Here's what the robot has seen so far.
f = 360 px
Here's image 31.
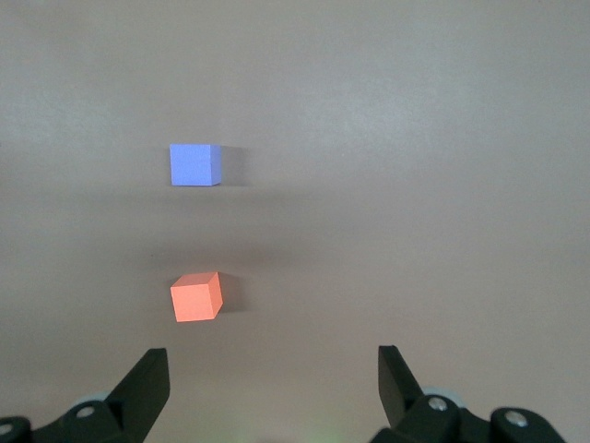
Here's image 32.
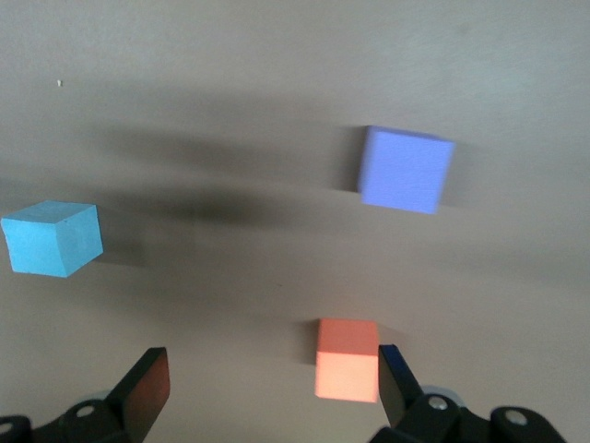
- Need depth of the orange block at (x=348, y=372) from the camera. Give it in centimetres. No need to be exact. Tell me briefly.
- 36 cm or so.
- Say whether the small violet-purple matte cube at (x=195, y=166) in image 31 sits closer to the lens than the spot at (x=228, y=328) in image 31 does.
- yes
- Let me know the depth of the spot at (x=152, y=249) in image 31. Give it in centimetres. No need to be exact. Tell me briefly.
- Roughly 61 cm.
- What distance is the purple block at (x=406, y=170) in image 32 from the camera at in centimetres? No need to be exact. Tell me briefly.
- 28 cm from the camera.
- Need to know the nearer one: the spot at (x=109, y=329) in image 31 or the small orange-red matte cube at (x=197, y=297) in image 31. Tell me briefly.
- The small orange-red matte cube at (x=197, y=297) in image 31 is nearer the lens.
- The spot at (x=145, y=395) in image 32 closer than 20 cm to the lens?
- yes
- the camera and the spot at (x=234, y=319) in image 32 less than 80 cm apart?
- yes
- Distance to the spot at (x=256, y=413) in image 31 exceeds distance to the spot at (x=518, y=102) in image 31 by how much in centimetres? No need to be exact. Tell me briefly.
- Roughly 14 cm.
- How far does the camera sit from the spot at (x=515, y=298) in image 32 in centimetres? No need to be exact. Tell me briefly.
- Depth: 38 cm.
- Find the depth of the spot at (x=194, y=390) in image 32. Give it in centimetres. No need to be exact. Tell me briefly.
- Roughly 48 cm from the viewpoint.
